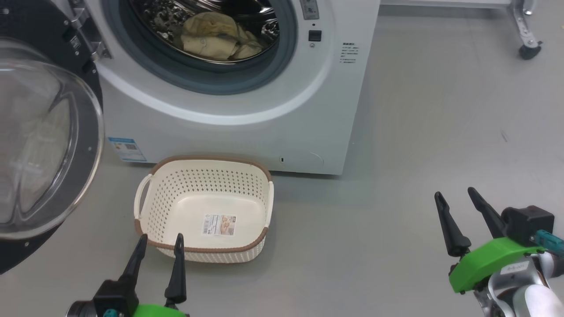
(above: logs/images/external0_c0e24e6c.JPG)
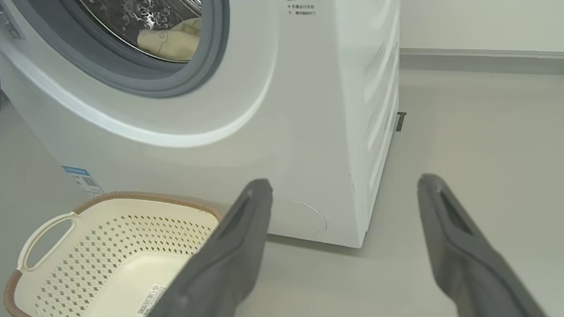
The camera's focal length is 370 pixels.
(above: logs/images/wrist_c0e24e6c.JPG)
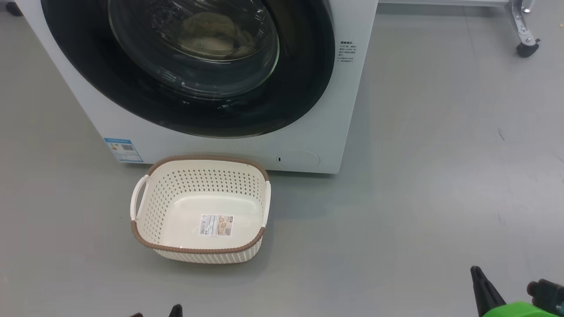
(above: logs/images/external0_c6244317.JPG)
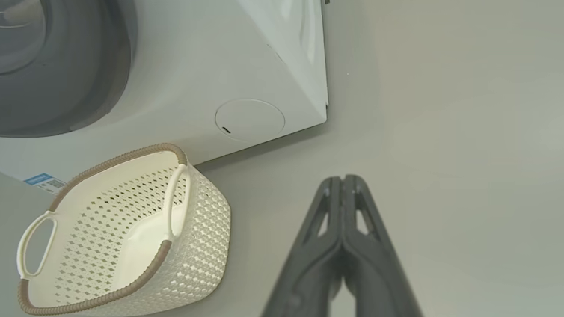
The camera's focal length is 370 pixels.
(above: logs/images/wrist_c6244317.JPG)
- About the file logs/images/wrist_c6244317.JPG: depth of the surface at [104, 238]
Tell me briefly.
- Around 27.9 inches.
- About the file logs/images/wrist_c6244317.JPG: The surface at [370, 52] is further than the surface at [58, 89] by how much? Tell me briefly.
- The surface at [370, 52] is farther by 6.5 inches.
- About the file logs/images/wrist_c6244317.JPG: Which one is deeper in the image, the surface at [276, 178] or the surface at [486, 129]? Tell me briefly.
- Farther: the surface at [276, 178]
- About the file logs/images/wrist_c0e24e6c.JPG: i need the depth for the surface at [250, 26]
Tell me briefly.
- I'd estimate 16.4 inches.
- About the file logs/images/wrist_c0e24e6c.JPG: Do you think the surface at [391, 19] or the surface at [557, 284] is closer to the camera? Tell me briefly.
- Going with the surface at [557, 284].
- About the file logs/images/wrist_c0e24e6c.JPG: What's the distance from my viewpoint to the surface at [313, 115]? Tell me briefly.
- About 17.5 inches from the camera.
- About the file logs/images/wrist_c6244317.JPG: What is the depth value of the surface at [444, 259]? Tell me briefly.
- Estimated at 16.9 inches.
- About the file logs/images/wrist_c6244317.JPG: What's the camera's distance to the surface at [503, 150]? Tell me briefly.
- 17.7 inches or so.
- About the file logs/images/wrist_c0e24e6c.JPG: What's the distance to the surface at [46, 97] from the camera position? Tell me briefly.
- Approximately 24.7 inches.
